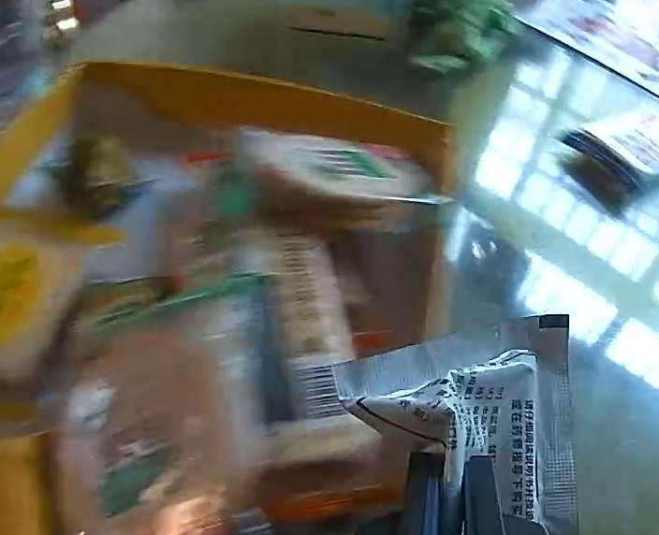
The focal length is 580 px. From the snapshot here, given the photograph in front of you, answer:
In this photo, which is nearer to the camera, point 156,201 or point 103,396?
point 103,396

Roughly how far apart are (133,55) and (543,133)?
31.7cm

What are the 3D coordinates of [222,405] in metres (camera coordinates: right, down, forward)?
(-0.032, 0.039, 0.163)

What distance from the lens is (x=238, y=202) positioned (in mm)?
239

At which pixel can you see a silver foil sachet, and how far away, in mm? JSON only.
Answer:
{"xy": [494, 398], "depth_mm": 125}

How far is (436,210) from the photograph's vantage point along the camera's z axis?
0.816ft

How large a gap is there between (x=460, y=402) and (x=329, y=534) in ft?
0.282

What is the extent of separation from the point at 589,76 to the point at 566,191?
19.1 centimetres

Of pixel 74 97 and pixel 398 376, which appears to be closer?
pixel 398 376

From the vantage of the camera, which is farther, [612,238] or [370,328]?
[612,238]

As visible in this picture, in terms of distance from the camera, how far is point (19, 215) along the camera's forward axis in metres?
0.259

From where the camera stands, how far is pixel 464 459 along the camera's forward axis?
10.9 centimetres

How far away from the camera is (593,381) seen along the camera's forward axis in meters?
0.281

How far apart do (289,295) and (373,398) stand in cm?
9.7

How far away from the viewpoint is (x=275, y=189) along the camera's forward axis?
236 mm

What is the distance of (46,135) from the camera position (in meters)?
0.297

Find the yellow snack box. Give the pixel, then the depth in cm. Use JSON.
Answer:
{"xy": [30, 133], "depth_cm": 28.2}

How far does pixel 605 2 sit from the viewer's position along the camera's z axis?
0.647 meters

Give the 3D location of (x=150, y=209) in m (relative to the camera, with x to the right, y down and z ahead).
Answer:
(-0.094, -0.031, 0.290)
